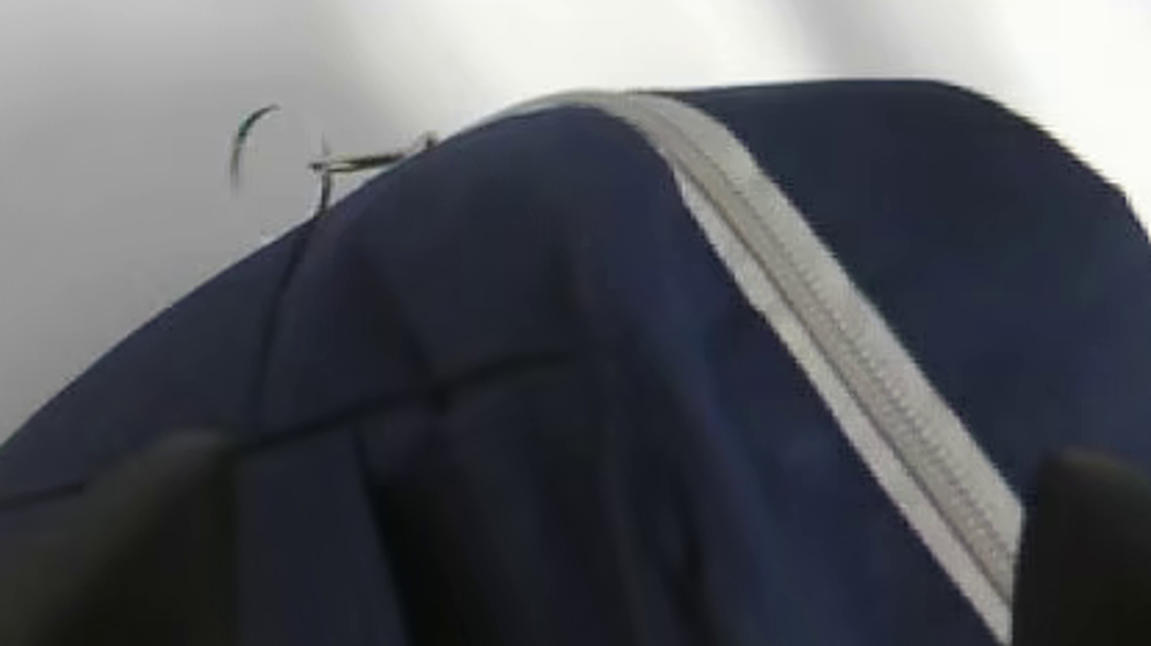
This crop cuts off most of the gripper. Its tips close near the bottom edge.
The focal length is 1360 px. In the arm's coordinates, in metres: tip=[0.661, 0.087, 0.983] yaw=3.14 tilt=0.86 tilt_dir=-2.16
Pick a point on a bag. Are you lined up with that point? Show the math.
Bag: at (650, 414)
Where the gripper would land, going straight down: (72, 642)
Offset right in the image ~ 0.020 m
Offset up in the image ~ 0.024 m
Image right, in the arm's axes = (cos(yaw), sin(yaw)) = (cos(3.14), sin(3.14)) = (-1.000, 0.002)
Image up, in the arm's axes = (-sin(yaw), cos(yaw)) = (-0.002, -1.000)
Move = offset right * image right + offset up * image up = 0.020 * (-1.000, 0.002) + 0.024 * (-0.002, -1.000) = (-0.020, -0.024) m
New position = tip + move = (0.661, 0.087) + (-0.020, -0.024) = (0.641, 0.063) m
Distance to move = sqrt((-0.020)**2 + (-0.024)**2) = 0.031 m
Lined up (within 0.02 m)? 0.031 >= 0.02, so no
